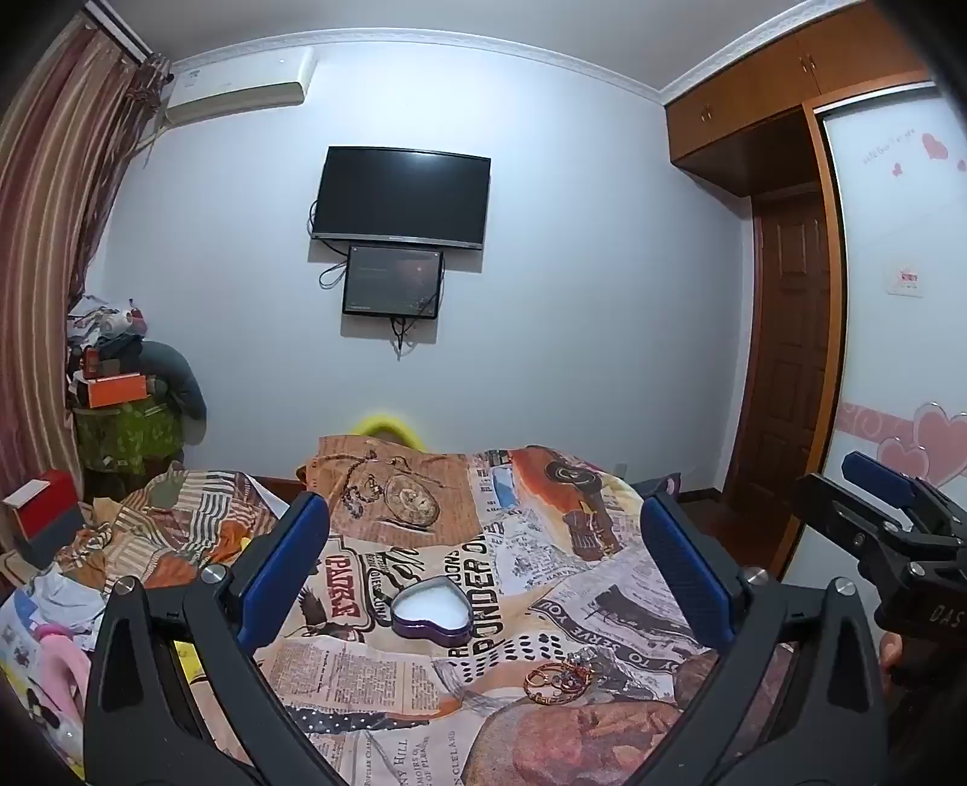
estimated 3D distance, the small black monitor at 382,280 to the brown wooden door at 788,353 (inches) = 84.4
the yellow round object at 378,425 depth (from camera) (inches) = 62.1
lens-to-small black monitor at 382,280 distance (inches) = 56.3
